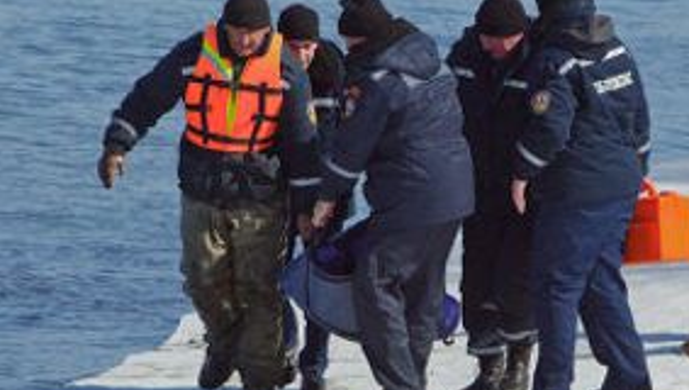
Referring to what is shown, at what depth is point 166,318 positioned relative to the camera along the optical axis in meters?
30.5

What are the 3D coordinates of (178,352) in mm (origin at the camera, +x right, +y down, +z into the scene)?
(-676, 642, 23102)

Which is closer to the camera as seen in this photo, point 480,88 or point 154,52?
point 480,88

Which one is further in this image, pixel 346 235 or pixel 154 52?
pixel 154 52

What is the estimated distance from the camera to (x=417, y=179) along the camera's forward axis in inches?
700

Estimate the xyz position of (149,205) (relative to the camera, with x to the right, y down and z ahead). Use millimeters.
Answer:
(-1295, 73, 37591)

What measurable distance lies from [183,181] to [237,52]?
627 mm

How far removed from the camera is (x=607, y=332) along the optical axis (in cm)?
1858

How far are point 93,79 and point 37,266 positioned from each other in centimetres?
1517

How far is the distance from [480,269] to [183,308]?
40.0ft

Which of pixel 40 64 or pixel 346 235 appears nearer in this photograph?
pixel 346 235

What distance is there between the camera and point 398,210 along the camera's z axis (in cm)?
1782

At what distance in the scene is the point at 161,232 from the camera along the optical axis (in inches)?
1405

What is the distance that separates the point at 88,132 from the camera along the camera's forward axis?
44172mm

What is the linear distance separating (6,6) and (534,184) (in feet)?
125

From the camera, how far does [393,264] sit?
59.0 ft

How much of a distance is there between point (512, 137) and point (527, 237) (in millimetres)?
427

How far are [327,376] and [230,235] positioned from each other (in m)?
2.44

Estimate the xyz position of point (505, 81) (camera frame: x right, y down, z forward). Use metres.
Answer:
(0.52, -0.37, 18.32)

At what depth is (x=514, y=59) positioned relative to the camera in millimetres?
18269

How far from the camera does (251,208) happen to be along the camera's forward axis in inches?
730
